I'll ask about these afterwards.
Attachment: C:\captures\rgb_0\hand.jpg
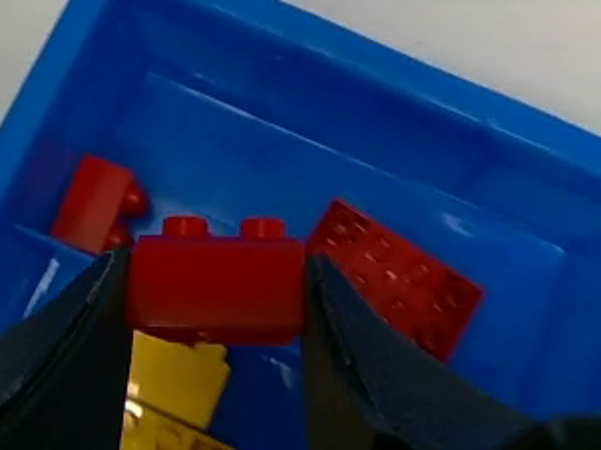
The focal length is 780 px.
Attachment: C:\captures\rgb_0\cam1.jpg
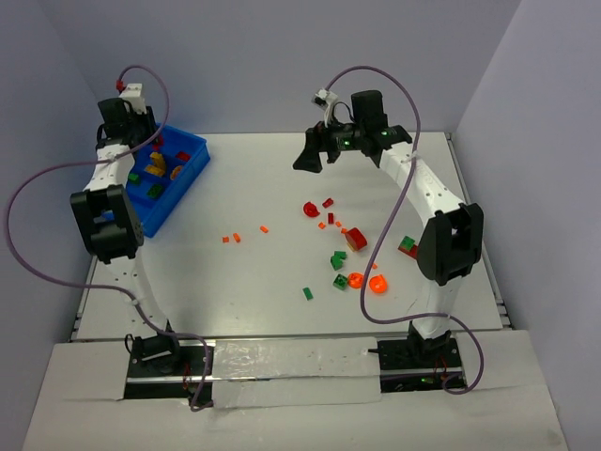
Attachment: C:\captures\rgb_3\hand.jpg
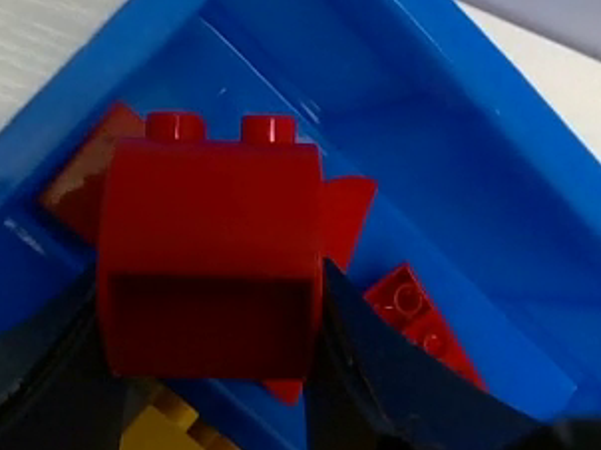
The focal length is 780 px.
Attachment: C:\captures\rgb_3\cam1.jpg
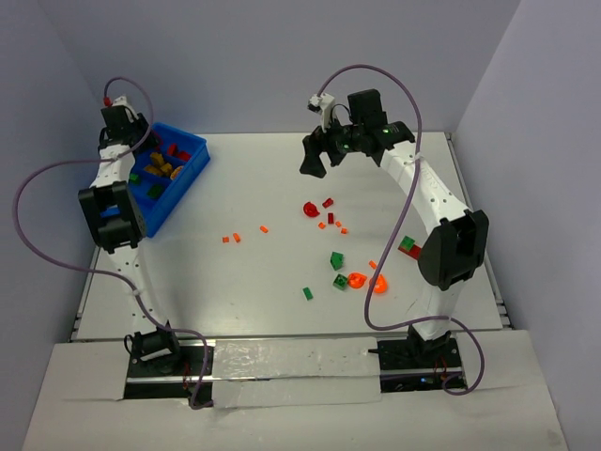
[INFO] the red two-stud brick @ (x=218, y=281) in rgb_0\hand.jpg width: 0.02 m.
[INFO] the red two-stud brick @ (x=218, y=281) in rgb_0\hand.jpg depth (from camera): 0.13 m.
